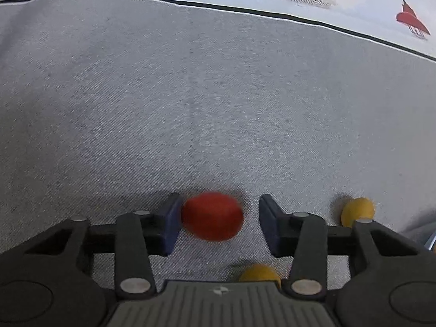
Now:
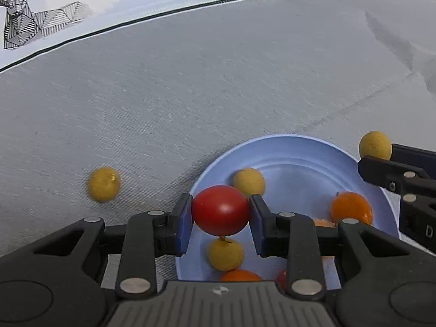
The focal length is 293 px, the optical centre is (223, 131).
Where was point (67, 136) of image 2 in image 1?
[321, 140]
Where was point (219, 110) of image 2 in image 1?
[432, 171]
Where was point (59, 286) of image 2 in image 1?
on the gripper
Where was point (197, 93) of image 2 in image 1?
[421, 147]
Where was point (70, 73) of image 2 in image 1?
[324, 64]
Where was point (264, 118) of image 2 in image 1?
out of view
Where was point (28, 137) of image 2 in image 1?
[275, 120]
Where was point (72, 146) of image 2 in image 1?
[326, 156]
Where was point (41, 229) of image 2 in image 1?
hidden
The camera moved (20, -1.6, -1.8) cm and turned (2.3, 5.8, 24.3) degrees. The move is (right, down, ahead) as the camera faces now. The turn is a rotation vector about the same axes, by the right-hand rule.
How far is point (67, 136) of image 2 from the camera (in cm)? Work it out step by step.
Same point in image 1: (321, 140)
Lens distortion: too large to triangulate
Depth ≈ 24.7 cm
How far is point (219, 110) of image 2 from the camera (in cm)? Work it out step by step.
Same point in image 1: (432, 171)
Lens distortion: too large to triangulate
Depth ≈ 29.0 cm
